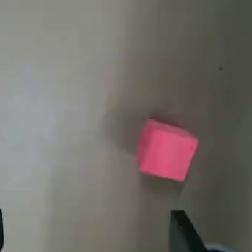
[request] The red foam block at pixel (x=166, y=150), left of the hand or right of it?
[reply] right
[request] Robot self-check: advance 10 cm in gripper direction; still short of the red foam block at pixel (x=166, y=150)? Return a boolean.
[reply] true
